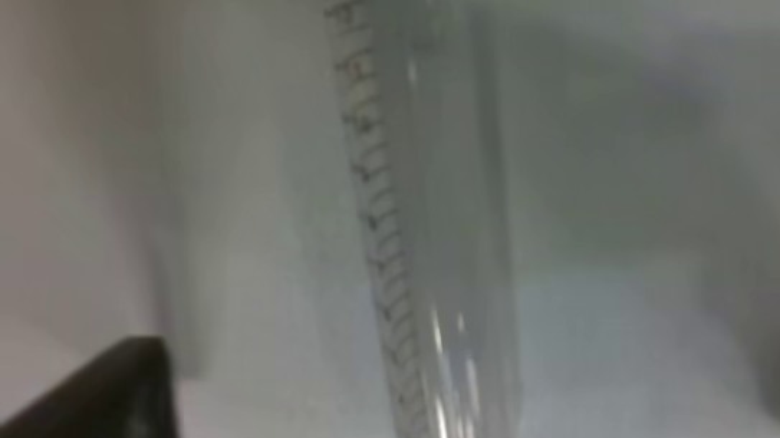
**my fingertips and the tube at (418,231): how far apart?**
1in.

